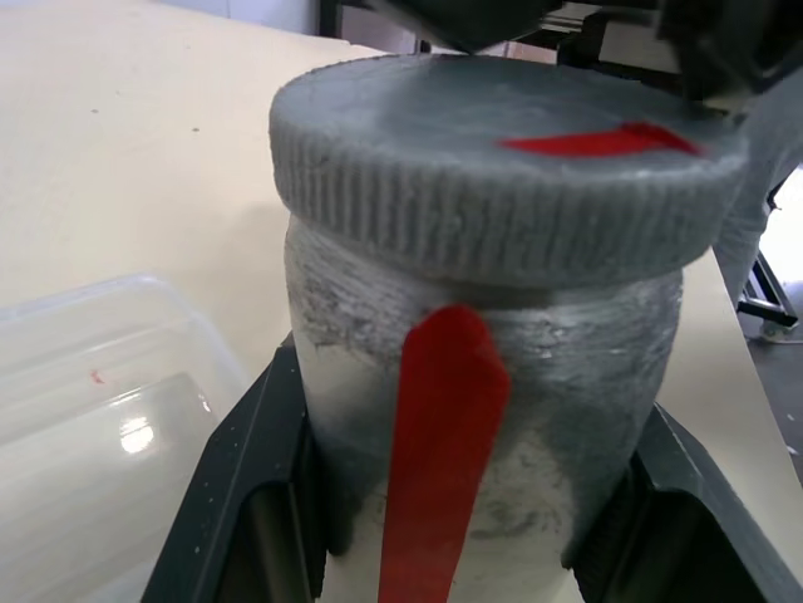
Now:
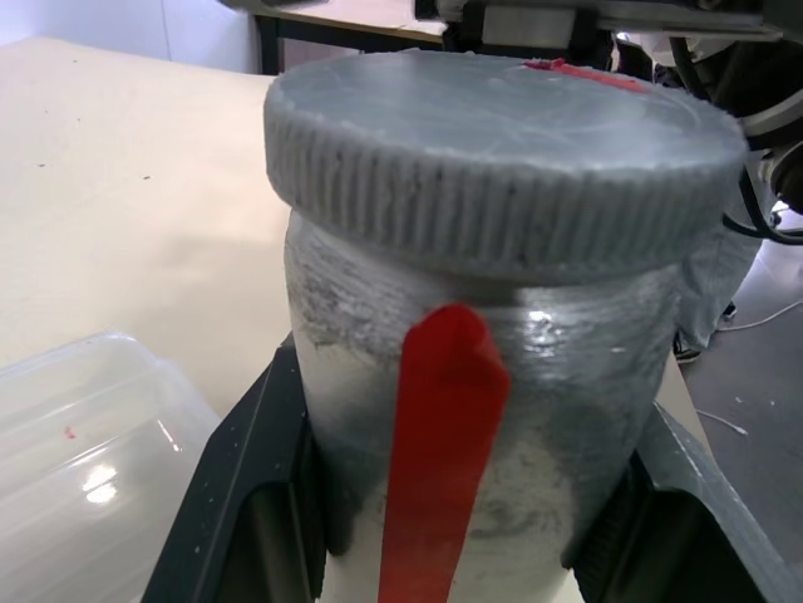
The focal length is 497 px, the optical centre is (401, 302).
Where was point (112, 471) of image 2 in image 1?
[138, 421]
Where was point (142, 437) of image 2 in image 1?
[171, 389]
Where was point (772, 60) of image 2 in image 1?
out of view
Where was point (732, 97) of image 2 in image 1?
out of view
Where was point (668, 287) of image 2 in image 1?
on the gripper
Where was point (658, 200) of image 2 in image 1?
on the gripper
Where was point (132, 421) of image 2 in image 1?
[161, 372]
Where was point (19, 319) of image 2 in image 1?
[58, 259]
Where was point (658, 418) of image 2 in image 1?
on the gripper
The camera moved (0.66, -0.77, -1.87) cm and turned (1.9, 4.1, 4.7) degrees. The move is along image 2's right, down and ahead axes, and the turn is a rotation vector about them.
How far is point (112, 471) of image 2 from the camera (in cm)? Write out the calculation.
Match in image 1: (138, 421)
Lens distortion: small
With the camera's turn undone = (138, 421) rotated by (-1.9, -4.1, -4.7) degrees = (100, 468)
Shift in x = 100 - 112 = -12 px
Pixels from centre = 100 - 401 = -301 px
Depth = (focal length * move right - pixels from centre * move ahead) / shift = (497 * 0.66 - (-301) * (-1.87)) / (-12) = (328.02 - 562.87) / (-12) = -234.85 / (-12) = 19.6 cm
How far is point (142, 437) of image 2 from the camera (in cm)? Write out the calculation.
Match in image 1: (171, 389)
Lens distortion: small
With the camera's turn undone = (171, 389) rotated by (-1.9, -4.1, -4.7) degrees = (134, 431)
Shift in x = 134 - 142 = -8 px, too small to triangulate
Estimated depth ≈ 20.4 cm
